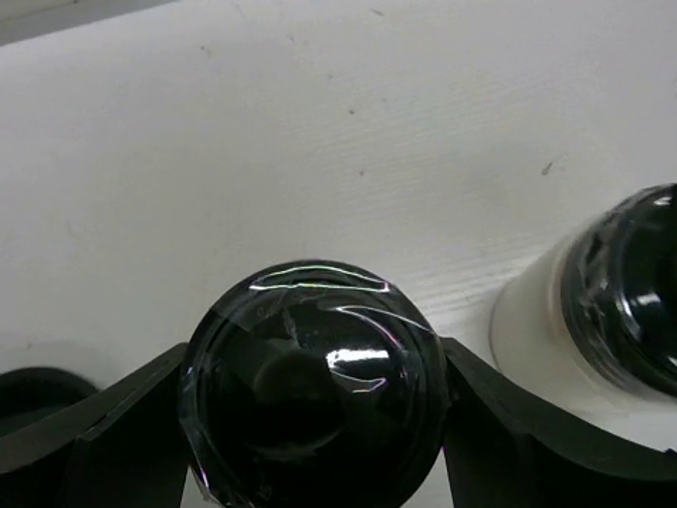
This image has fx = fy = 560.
Which of these two is further from the camera: point (232, 268), point (450, 436)? Answer: point (232, 268)
Camera-to-point (310, 206) range? Give it in centimetres. Roughly is fine. Number only. Answer: 27
What is the depth value of point (581, 100)? Give it in centimetres. Roughly is fine. Number only. Answer: 27
What's the spatial distance between point (615, 454) and point (456, 222)? Give it in centimetres. Roughly is fine. Number only. Answer: 19
Depth order question: does point (456, 222) come after point (561, 358) going away from the camera? Answer yes or no. Answer: Yes.
